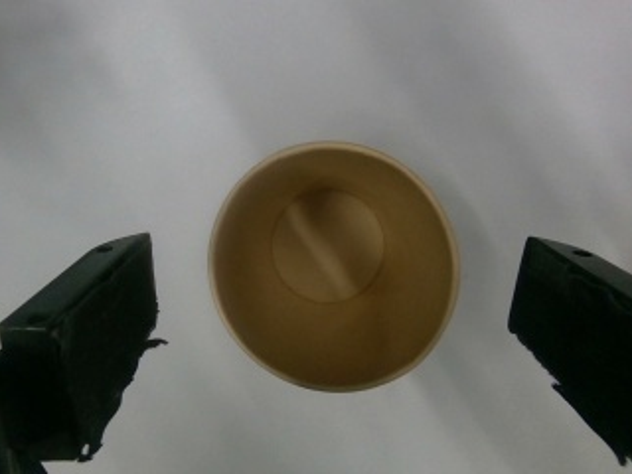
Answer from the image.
<question>Distance of pixel <113, 119> from the lens? Give it in cm. Number only.</question>
<answer>20.3</answer>
<question>What's the depth to pixel <344, 28>? Give it in cm. Number only.</question>
<answer>19.9</answer>
<question>What distance separates pixel <340, 419> from the camera? Give it in cm. Number only.</question>
<answer>21.2</answer>
<question>Please compute the straight-line distance between pixel <340, 419> and pixel <113, 119>. Give it in cm. Number only.</question>
<answer>18.5</answer>
<question>I'm trying to tell which is farther from the camera, pixel <399, 224> or pixel <222, 139>.</question>
<answer>pixel <222, 139></answer>
<question>Estimate, in the real 3D scene, the distance from pixel <399, 224> to pixel <344, 28>. Give it in cm. Number only.</question>
<answer>9.7</answer>
<question>So how far away from us is pixel <158, 74> in this picture? Give it in cm. Number only.</question>
<answer>20.1</answer>
<question>How far does the camera sit from pixel <474, 253>? Give it in cm. Number only.</question>
<answer>20.5</answer>
